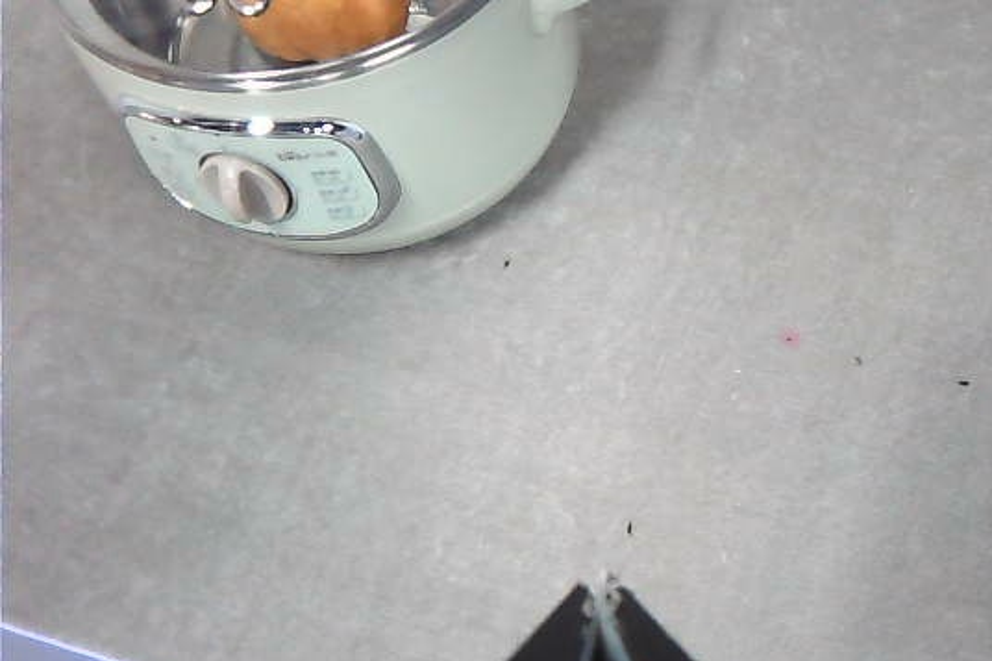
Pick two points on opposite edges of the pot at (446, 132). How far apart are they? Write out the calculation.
Actual span: about 20.6 cm
Edge pixels: (124, 127), (559, 127)
Span in the image = 559 - 124 = 435 px
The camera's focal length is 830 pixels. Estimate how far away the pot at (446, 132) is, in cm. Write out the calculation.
Distance from the camera = focal length * actual span / span in the image = 830 * 20.6 / 435 = 39.3 cm
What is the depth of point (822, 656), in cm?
38.2
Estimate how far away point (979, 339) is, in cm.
43.8
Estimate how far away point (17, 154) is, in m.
0.497
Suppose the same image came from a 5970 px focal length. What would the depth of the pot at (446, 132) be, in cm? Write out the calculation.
Distance from the camera = focal length * actual span / span in the image = 5970 * 20.6 / 435 = 282.7 cm
